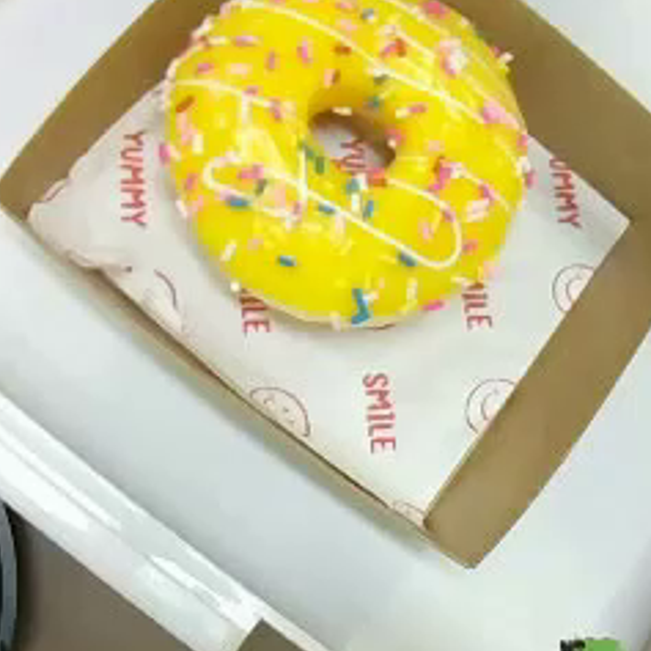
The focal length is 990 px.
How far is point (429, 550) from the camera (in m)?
0.256
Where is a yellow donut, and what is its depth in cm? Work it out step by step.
Pixel: (336, 248)
Opposite edges: (170, 67), (505, 224)
Span in the image = sqrt((505 - 170)^2 + (224 - 67)^2) = 370 px
True span ≈ 9.0 cm
Depth = focal length * true span / span in the image = 990 * 9.0 / 370 = 24.1 cm
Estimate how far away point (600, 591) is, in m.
0.266
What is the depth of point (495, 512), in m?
0.245
